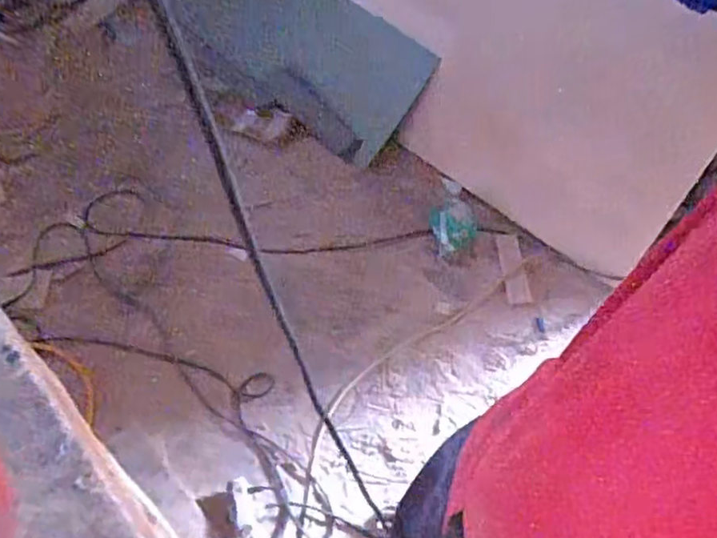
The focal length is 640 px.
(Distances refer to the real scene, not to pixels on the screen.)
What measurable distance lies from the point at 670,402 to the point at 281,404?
1.142 m

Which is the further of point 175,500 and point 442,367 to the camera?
point 442,367

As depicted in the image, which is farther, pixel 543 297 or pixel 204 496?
pixel 543 297

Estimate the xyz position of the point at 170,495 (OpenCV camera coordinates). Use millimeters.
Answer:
(-377, 453, 1268)

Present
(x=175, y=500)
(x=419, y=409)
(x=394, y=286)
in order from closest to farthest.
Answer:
(x=175, y=500) → (x=419, y=409) → (x=394, y=286)

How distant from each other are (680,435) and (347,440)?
3.471ft

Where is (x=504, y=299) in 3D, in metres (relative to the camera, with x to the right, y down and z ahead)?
(0.355, 0.073, 1.562)

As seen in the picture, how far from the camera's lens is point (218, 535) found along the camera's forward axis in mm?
1257

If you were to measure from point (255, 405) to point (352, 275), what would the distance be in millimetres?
387

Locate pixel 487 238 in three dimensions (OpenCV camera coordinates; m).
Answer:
(0.311, -0.074, 1.548)

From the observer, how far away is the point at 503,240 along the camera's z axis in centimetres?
155.1

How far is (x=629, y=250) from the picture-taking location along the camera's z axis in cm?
152.3

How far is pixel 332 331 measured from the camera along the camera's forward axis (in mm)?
1575

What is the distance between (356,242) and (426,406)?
0.420 metres

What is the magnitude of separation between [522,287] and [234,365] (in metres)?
0.711

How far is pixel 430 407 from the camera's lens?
4.700ft

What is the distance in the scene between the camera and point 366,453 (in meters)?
1.375

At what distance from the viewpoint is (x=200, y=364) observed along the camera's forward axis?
4.830ft

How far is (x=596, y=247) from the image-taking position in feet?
4.988

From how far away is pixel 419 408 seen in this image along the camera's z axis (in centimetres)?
143.1

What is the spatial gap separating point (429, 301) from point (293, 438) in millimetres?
468

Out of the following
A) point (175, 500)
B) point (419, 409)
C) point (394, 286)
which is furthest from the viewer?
point (394, 286)

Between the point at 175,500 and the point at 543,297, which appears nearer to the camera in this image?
the point at 175,500
